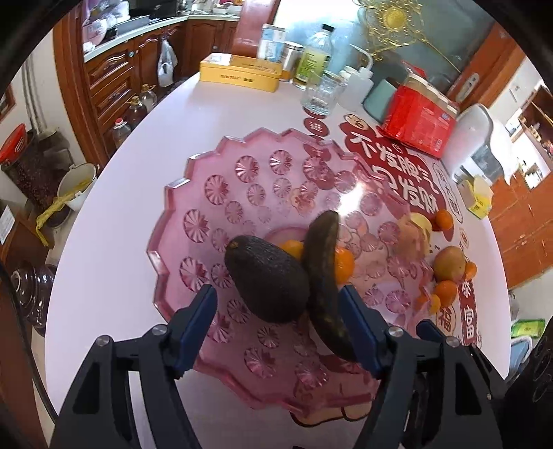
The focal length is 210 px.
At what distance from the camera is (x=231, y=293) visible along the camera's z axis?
0.176 m

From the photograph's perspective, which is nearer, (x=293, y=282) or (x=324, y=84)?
(x=293, y=282)

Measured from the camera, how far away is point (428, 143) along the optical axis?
45.4 cm

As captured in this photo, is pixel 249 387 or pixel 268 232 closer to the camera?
pixel 249 387

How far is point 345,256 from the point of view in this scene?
0.202 meters

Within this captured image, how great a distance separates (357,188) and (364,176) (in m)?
0.018

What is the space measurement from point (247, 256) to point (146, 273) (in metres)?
0.111

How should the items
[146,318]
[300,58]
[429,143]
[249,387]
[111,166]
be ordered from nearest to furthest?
[249,387] → [146,318] → [111,166] → [300,58] → [429,143]

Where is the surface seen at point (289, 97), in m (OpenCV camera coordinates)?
(0.033, -0.308, 0.409)

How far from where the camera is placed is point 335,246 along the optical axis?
180mm

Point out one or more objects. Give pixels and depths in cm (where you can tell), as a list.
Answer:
- apple (449, 264): 25.1 cm
- dark avocado (266, 280): 15.3 cm
- dark overripe banana (323, 276): 17.7 cm
- bruised pear (420, 224)
- pink glass fruit bowl (194, 193)

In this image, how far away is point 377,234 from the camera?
0.239 metres

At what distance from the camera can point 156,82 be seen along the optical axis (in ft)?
3.584

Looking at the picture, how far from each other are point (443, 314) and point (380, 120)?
50.9 centimetres

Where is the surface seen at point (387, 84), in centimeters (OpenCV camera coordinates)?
(30.2, -40.3, 40.8)

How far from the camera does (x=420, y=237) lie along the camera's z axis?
0.208 m

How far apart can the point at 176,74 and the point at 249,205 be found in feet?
6.189

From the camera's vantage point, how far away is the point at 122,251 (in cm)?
18.2
